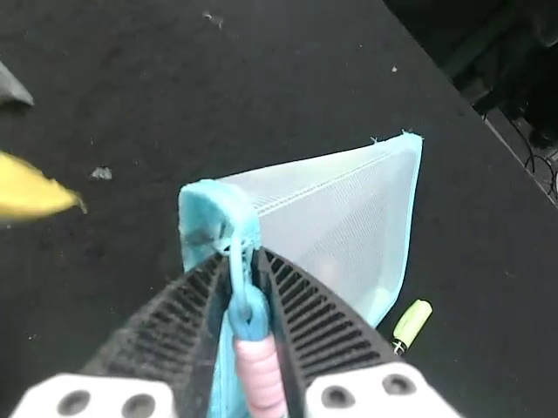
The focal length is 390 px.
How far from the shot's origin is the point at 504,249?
0.375 meters

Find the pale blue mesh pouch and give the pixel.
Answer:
(341,209)

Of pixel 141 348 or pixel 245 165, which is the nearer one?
pixel 141 348

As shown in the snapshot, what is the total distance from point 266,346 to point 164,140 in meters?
0.222

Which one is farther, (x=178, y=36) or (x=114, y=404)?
(x=178, y=36)

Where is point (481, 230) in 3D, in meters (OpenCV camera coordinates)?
(0.186, 0.020, 0.376)

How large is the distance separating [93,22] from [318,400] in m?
0.351

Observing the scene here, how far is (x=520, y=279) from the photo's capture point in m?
0.368

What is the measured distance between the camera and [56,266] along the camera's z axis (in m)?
0.256

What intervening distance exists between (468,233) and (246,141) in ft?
0.737

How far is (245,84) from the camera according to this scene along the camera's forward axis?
340 mm

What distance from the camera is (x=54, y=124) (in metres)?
0.284

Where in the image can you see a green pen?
(411, 322)

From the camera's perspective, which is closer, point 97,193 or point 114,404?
point 114,404

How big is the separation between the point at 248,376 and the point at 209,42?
11.97 inches

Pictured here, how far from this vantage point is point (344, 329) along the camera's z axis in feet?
0.309

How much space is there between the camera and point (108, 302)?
0.840 ft

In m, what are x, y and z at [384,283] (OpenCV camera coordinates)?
(0.082, 0.062, 0.328)

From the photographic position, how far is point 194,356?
0.288ft
